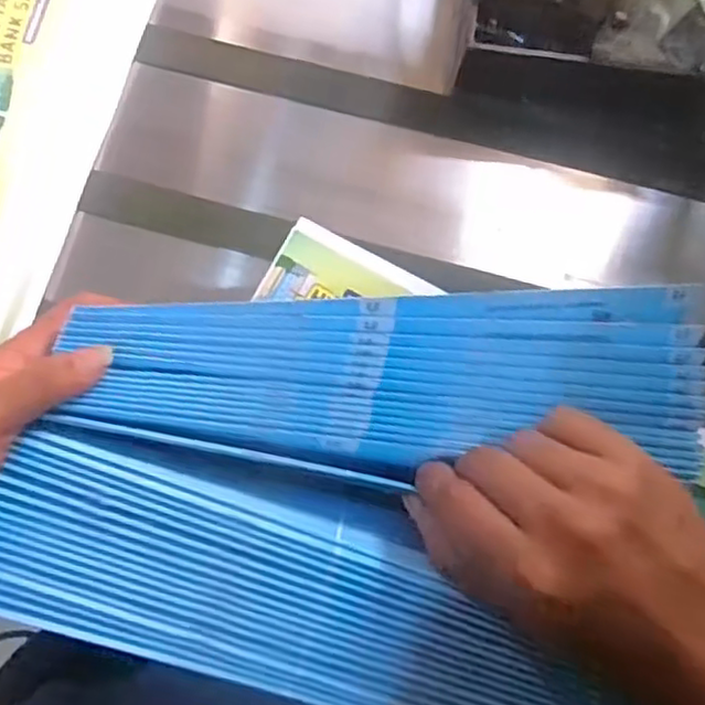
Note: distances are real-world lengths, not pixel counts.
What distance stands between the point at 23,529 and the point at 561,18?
0.423 m

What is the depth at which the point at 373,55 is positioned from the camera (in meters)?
0.482

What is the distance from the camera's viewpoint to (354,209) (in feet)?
1.659

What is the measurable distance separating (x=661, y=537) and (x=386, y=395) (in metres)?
0.125

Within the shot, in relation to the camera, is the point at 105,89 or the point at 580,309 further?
the point at 105,89

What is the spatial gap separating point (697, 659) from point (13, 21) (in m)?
0.490

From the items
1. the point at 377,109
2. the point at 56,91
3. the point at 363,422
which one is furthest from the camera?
the point at 377,109

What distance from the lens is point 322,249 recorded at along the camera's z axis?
0.456 m

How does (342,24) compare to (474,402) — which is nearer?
(474,402)

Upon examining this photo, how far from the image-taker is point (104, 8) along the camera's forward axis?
0.454 meters

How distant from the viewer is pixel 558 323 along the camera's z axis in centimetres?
36.3

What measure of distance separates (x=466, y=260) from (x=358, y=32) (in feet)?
0.591

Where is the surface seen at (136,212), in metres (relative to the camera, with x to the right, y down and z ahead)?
(-0.149, -0.097, 0.476)

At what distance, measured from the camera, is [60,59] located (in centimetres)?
43.9

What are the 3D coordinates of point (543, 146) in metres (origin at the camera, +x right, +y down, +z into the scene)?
(0.133, -0.147, 0.495)

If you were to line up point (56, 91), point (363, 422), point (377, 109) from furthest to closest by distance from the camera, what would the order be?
point (377, 109)
point (56, 91)
point (363, 422)

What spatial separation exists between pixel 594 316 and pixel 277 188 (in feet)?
0.774

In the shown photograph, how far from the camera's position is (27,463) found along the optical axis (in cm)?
33.0

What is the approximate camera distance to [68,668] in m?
0.450

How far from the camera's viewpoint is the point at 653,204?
0.500 m

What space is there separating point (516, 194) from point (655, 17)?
0.141 meters

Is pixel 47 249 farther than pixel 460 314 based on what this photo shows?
Yes

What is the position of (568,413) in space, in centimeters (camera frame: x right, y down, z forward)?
(9.0, 2.3, 31.1)
